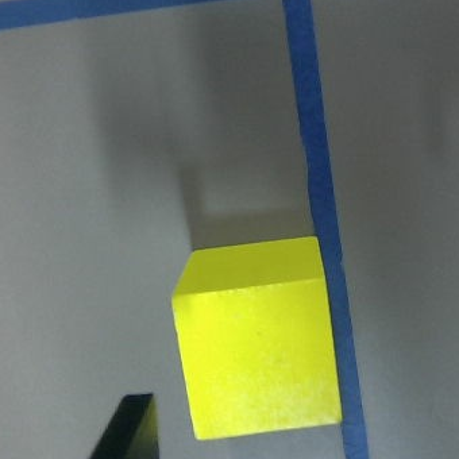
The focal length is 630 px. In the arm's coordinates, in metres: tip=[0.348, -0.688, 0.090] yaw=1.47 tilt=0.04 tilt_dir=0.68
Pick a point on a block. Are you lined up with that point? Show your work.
Block: pixel (251, 309)
Going straight down, the gripper lands at: (331, 341)
Gap right in the image: about -0.025 m
Gap up in the image: about 0.012 m
Image right, in the arm's axes = (cos(yaw), sin(yaw)) = (cos(1.47), sin(1.47)) = (0.101, 0.995)
Image up, in the arm's axes = (-sin(yaw), cos(yaw)) = (-0.995, 0.101)
Move = gap right * image right + gap up * image up = -0.025 * (0.101, 0.995) + 0.012 * (-0.995, 0.101) = (-0.014, -0.024) m
New position = tip + move = (0.348, -0.688) + (-0.014, -0.024) = (0.334, -0.712) m
Length of the move = sqrt((-0.014)^2 + (-0.024)^2) = 0.028 m
Lined up (within 0.02 m)? 0.028 >= 0.02, so no
